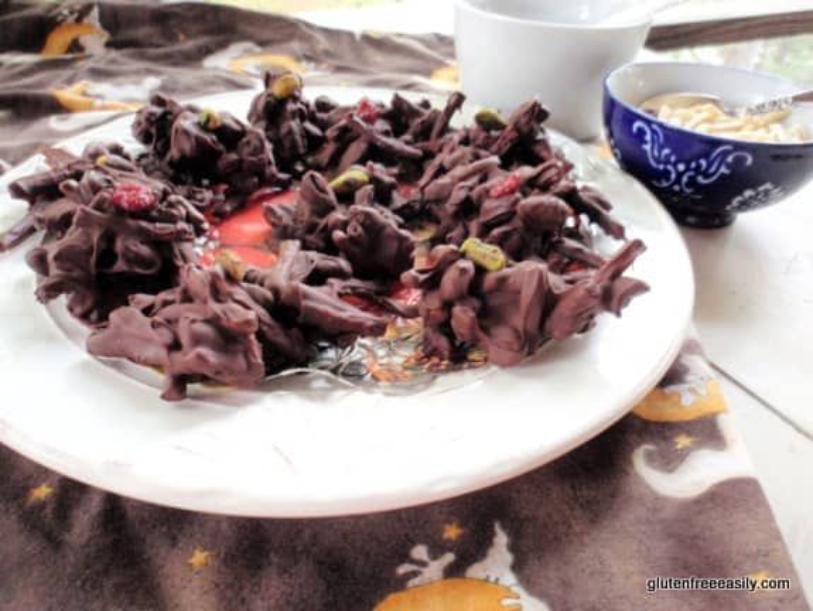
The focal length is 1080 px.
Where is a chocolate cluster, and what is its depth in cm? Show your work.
Pixel: (235, 321)
Edge pixels: (88, 350), (382, 318)
Size in pixels = sqrt((382 - 88)**2 + (350 - 318)**2) = 296 px
True size ~ 9.0 cm
Distance = focal length * true size / size in pixels = 1080 * 9.0 / 296 = 32.8 cm
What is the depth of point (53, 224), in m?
0.390
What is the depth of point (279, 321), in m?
0.347
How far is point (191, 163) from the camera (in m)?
0.445
